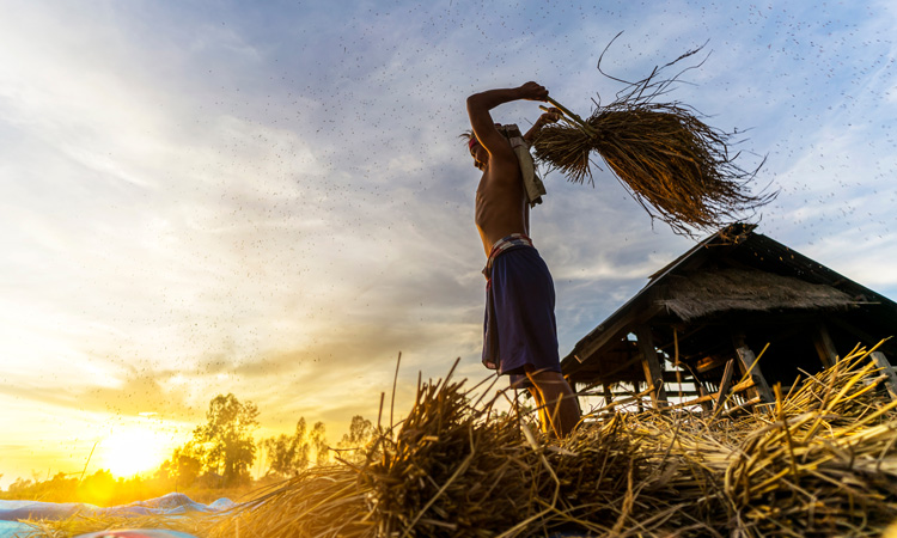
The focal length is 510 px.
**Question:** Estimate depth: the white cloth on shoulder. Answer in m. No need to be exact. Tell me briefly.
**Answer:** 2.5 metres from the camera.

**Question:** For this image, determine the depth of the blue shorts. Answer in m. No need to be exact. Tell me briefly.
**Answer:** 2.0 metres.

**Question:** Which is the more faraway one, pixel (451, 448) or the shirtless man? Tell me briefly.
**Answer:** The shirtless man is further.

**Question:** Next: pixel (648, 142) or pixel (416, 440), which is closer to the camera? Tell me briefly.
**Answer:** Pixel (416, 440) is in front.

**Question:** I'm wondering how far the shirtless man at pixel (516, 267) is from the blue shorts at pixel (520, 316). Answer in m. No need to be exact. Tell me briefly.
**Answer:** Looks like 0.2 metres.

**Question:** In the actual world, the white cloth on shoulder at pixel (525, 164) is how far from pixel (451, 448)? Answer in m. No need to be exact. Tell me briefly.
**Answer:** roughly 1.7 metres

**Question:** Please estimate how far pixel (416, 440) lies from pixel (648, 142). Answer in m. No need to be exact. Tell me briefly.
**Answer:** Roughly 2.4 metres.

